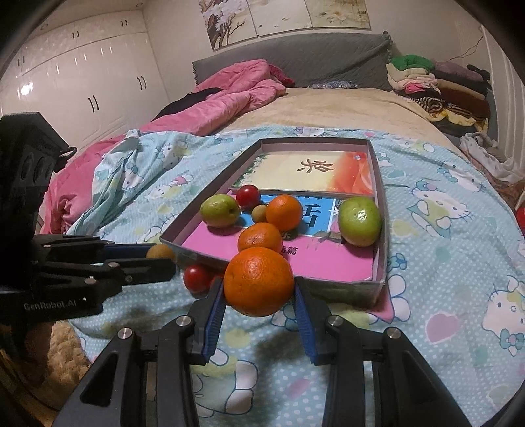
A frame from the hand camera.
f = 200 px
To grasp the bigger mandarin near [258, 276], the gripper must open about 3.8cm.
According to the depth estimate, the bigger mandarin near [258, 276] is 9.8cm from the camera.
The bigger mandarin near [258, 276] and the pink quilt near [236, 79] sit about 188.1cm from each other.
